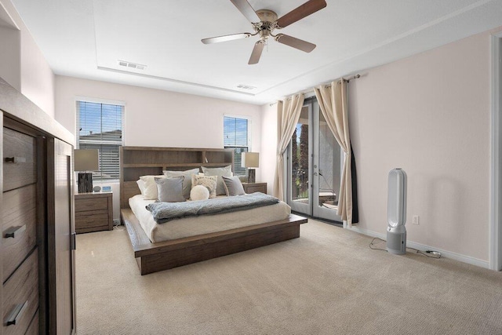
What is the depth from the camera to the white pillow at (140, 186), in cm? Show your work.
Edge pixels: (138, 179), (143, 193)
Actual span across the line of sight ≈ 26.7 cm
Apparent span = √((143 - 138)² + (193 - 179)²) = 15 px
Focal length ≈ 250 px
Depth = focal length · actual span / apparent span = 250 · 26.7 / 15 = 445.0 cm
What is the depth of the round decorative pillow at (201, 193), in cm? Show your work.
Edge pixels: (190, 193), (209, 193)
Actual span across the line of sight ≈ 32.5 cm
Apparent span = 209 - 190 = 19 px
Depth = focal length · actual span / apparent span = 250 · 32.5 / 19 = 427.6 cm
